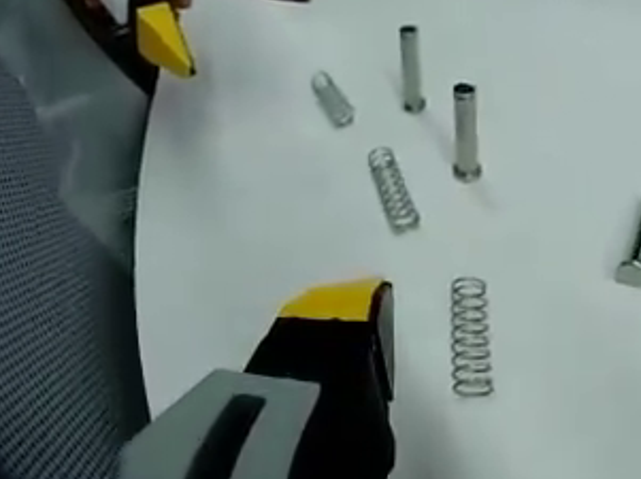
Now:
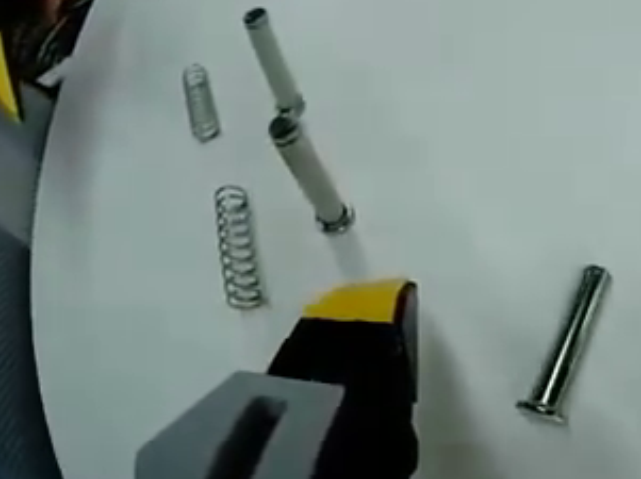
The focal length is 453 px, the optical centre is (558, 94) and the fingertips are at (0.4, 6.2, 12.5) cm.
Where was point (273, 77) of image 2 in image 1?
[409, 77]
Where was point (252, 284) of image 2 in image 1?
[408, 212]
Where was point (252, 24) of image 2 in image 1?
[408, 36]
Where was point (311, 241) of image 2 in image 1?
[451, 186]
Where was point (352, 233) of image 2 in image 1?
[480, 182]
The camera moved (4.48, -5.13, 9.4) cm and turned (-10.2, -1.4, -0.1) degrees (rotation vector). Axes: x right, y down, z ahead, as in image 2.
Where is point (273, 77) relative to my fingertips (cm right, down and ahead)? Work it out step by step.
Match in image 1: (409, 77)
Lens distortion: too large to triangulate
Estimated depth: about 18.1 cm
Right of the camera: about -13.3 cm
Down from the camera: about -0.8 cm
Offset = (right, down, depth) - fingertips = (-13.3, -0.8, 18.1) - (0.4, 6.2, 12.5) = (-13.7, -7.0, 5.6) cm
Would closing now pinch that exact spot? no
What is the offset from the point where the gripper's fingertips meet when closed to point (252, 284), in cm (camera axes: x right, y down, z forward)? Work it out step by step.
Match in image 1: (408, 212)
Lens distortion: too large to triangulate
Estimated depth: about 13.3 cm
Right of the camera: about -11.7 cm
Down from the camera: about 7.3 cm
Offset = (right, down, depth) - fingertips = (-11.7, 7.3, 13.3) - (0.4, 6.2, 12.5) = (-12.1, 1.1, 0.8) cm
Would closing now pinch that exact spot? no
